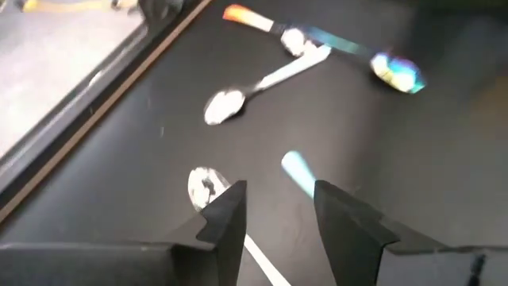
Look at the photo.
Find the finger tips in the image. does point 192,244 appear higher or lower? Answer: lower
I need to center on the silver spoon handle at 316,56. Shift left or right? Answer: right
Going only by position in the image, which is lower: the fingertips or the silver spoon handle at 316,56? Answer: the fingertips
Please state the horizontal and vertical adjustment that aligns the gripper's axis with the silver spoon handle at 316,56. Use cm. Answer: right 6.5; up 5.1
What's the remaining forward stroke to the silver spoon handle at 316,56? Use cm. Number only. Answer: 24.7
